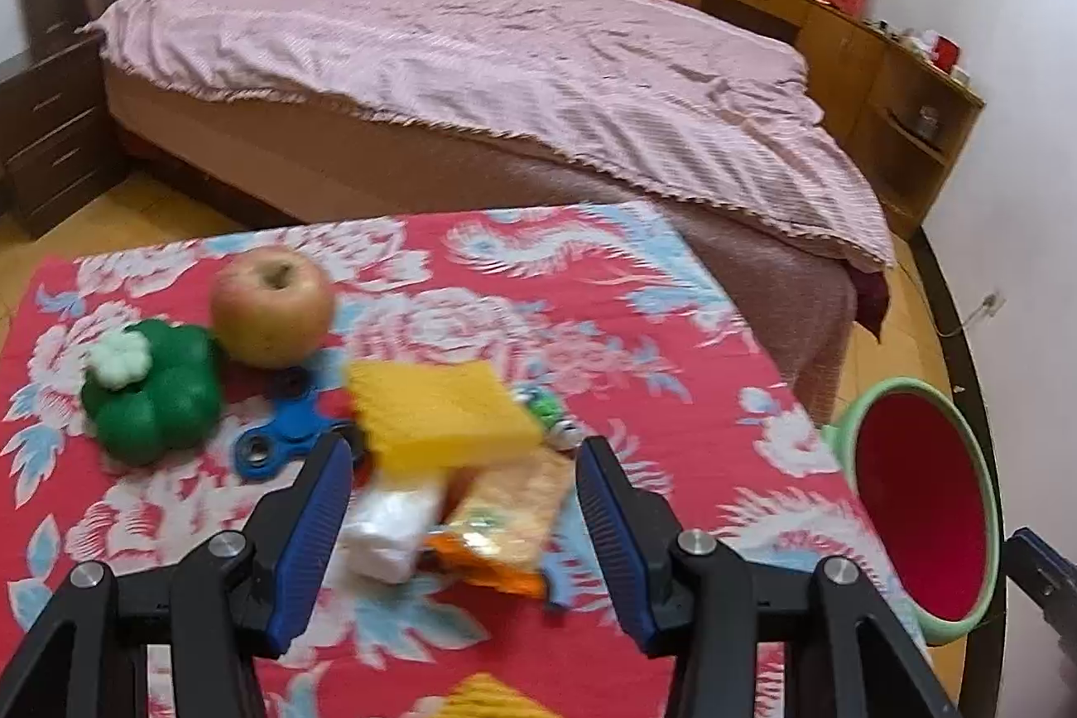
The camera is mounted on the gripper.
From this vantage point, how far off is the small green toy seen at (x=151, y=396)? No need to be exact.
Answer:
23 cm
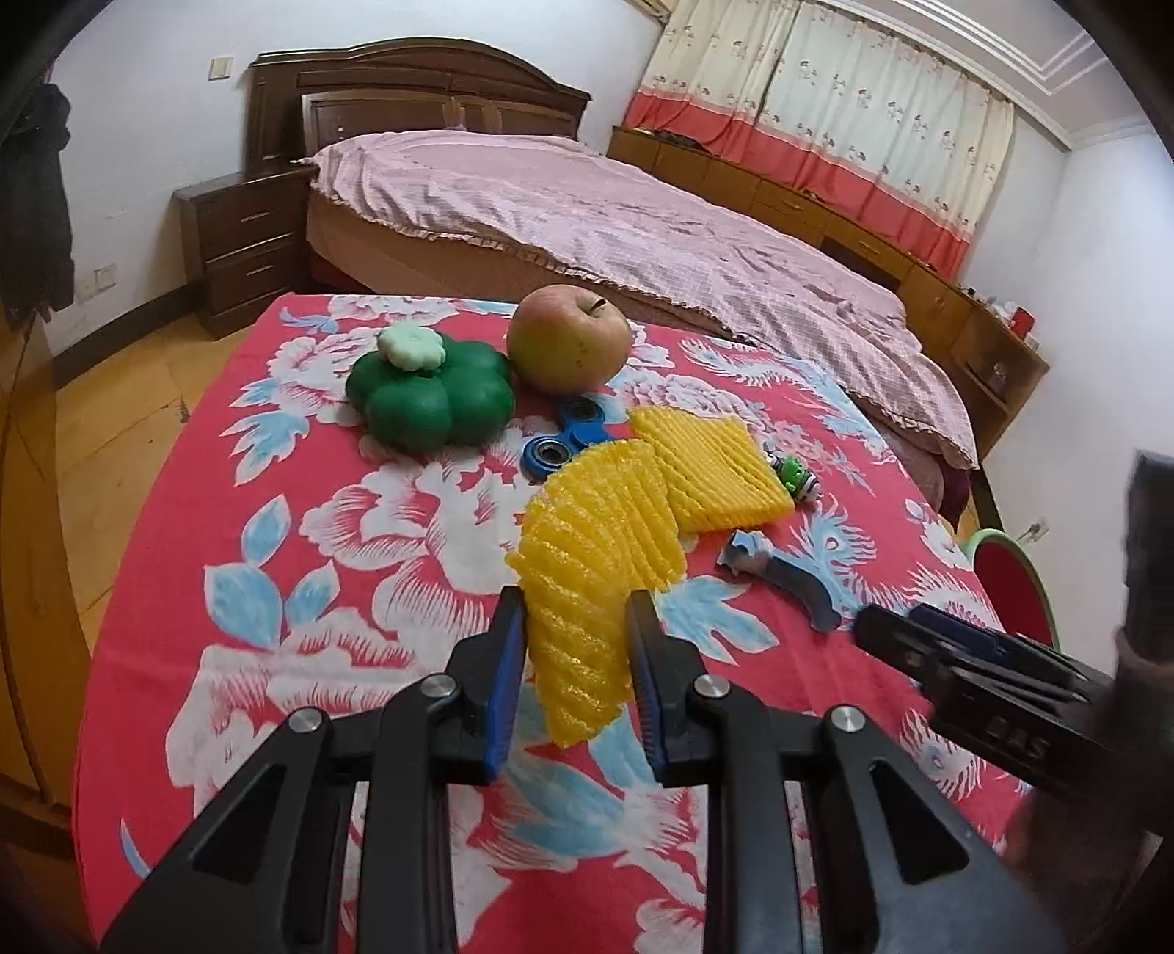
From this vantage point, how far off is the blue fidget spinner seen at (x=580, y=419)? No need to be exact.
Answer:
26 cm
